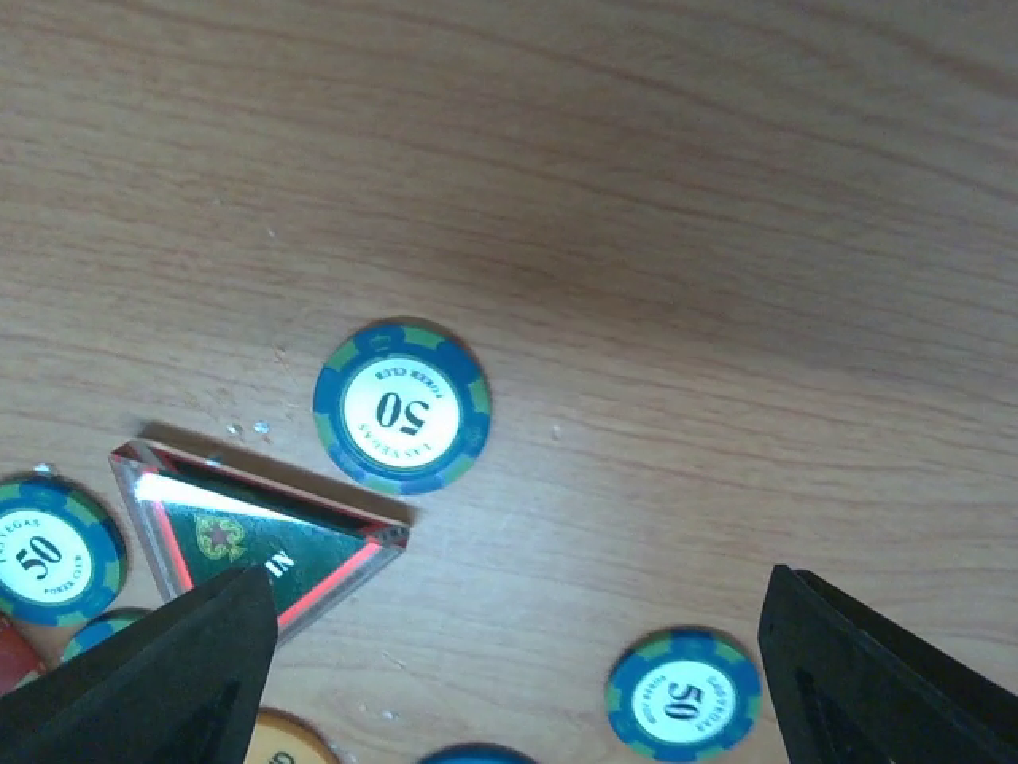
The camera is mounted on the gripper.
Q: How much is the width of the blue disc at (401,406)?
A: around 4.0 cm
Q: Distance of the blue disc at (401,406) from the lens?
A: around 13.9 cm
